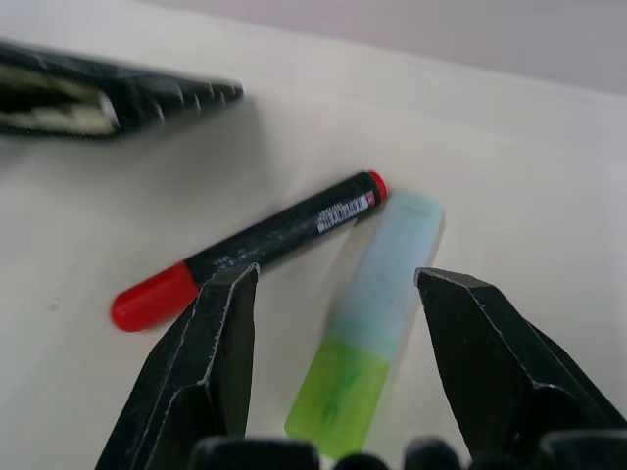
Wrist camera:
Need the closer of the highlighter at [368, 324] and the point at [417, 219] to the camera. the highlighter at [368, 324]
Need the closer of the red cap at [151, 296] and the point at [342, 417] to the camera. the point at [342, 417]
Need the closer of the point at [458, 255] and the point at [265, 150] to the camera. the point at [458, 255]
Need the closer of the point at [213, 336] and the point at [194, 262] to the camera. the point at [213, 336]
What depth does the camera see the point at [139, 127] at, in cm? roughly 16.7 cm
